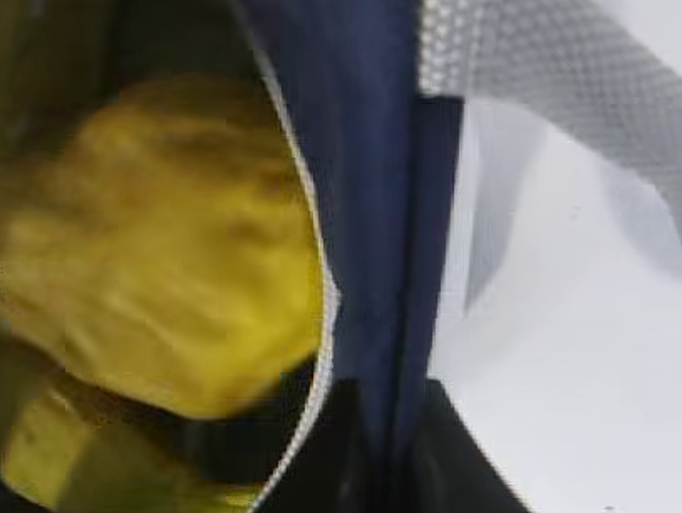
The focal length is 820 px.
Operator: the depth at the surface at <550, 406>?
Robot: about 25.8 centimeters
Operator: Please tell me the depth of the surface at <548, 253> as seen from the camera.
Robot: about 25.6 centimeters
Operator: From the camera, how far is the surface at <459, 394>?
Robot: about 26.4 centimeters
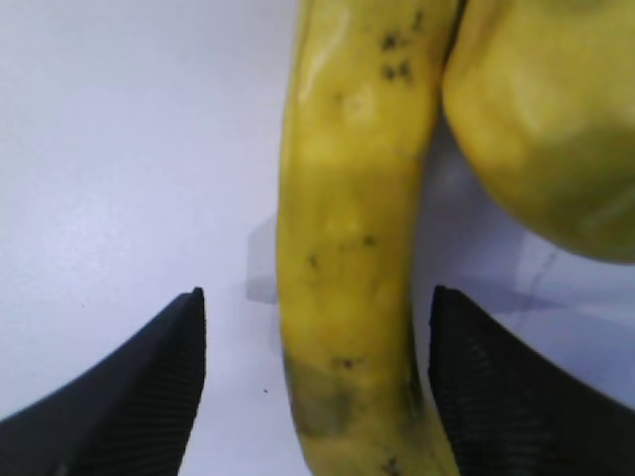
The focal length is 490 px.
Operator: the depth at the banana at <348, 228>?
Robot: about 9.7 centimeters
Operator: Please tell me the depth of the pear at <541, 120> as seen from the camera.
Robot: about 7.1 centimeters
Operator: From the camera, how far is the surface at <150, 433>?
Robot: about 8.5 centimeters
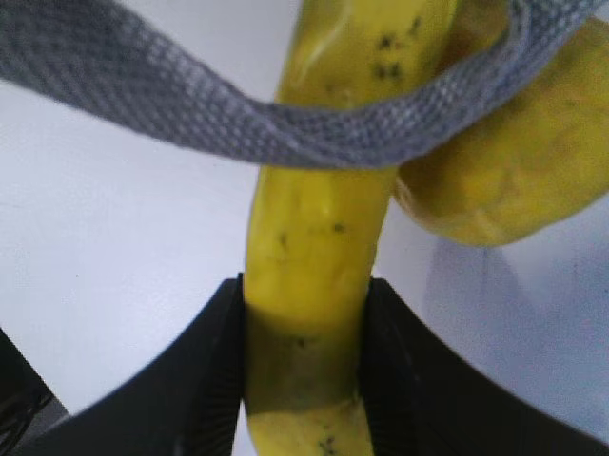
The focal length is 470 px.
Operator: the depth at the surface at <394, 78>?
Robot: about 8.3 centimeters
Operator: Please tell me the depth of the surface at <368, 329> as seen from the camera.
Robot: about 10.2 centimeters
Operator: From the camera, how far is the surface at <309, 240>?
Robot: about 9.2 centimeters
